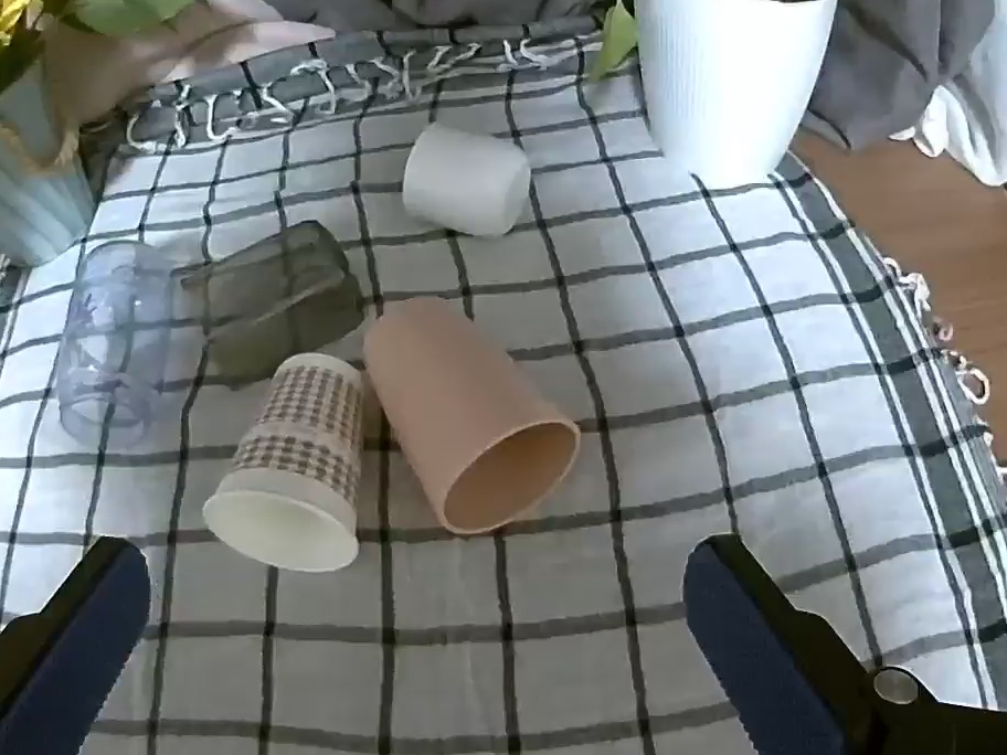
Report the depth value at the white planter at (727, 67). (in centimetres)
35.9
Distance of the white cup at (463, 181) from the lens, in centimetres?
40.5
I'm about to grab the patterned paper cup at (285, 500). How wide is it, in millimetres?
57
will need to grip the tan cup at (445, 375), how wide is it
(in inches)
2.5
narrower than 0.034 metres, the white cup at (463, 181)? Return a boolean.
False
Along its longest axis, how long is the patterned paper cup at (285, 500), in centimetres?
10.5
